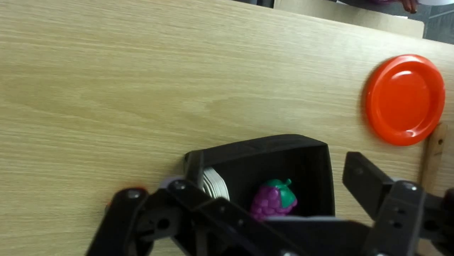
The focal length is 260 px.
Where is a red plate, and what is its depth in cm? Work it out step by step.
Pixel: (406, 99)
Edge pixels: (382, 141), (424, 57)
Span in pixels = √((424 - 382)² + (141 - 57)²) = 94 px
True span ≈ 13.4 cm
Distance = focal length · true span / span in pixels = 260 · 13.4 / 94 = 37.1 cm
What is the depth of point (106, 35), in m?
0.293
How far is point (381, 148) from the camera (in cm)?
40.2
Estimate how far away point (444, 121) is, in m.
0.422
